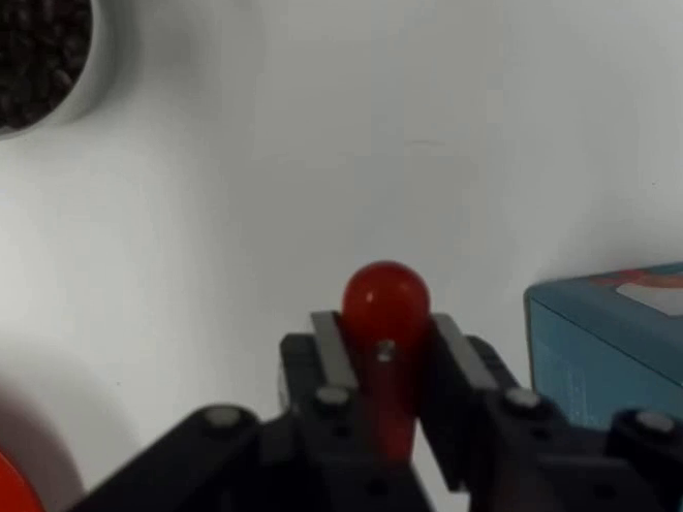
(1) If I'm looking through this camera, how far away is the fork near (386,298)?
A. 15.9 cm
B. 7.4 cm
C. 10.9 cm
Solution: A.
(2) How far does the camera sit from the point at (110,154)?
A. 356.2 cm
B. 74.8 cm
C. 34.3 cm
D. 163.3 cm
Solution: C.
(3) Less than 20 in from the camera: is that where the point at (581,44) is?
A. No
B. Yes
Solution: B.
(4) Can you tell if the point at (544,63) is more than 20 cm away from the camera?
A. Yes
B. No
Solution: A.
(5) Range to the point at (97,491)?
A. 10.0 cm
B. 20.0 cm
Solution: A.
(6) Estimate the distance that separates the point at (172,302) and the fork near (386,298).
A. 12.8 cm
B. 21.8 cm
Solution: B.
